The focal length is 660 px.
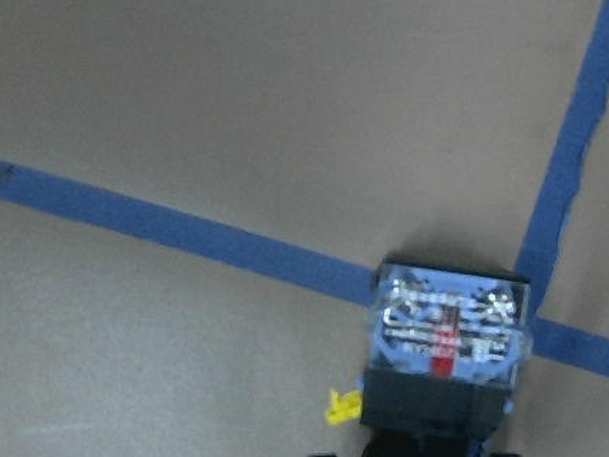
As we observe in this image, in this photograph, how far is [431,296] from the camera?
141mm

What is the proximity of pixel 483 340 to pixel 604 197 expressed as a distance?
55 mm

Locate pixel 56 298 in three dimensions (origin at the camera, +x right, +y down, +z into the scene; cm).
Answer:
(-6.5, 1.9, 18.0)

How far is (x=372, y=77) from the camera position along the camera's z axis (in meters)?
0.168

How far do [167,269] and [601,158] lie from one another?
0.115 m

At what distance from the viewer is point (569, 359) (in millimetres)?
166

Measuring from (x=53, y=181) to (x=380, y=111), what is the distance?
8.7 centimetres

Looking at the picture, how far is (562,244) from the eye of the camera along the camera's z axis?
0.540 feet

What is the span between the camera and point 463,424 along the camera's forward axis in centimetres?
14.2

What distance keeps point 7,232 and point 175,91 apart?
0.190ft

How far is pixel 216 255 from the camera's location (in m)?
0.175

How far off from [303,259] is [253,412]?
0.043m

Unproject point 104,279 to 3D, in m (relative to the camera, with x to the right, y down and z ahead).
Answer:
(-0.052, 0.014, 0.179)

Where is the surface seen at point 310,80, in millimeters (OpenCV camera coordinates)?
(2, -37, 170)

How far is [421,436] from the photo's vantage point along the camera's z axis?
144mm

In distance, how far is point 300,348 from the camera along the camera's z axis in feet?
0.570

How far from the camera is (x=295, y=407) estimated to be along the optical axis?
0.573ft

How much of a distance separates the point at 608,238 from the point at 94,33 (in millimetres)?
141
